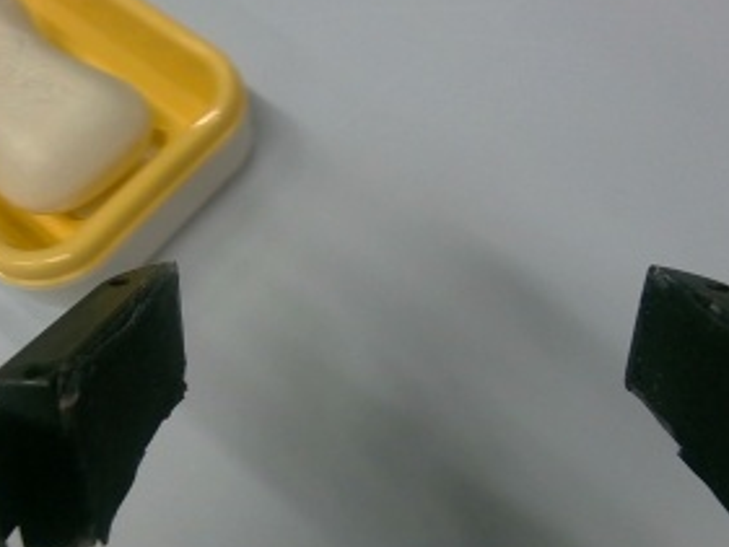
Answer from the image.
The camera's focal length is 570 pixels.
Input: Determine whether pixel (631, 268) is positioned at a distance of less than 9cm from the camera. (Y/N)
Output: N
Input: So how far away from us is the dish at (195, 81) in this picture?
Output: Roughly 18.4cm
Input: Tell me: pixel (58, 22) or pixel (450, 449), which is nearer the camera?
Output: Pixel (450, 449)
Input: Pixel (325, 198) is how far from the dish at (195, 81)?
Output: Roughly 5.8cm
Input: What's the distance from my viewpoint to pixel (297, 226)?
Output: Roughly 19.7cm
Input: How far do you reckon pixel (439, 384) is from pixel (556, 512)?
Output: Roughly 5.0cm
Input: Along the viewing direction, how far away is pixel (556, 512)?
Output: Roughly 16.9cm
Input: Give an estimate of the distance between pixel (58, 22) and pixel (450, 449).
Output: Roughly 20.7cm
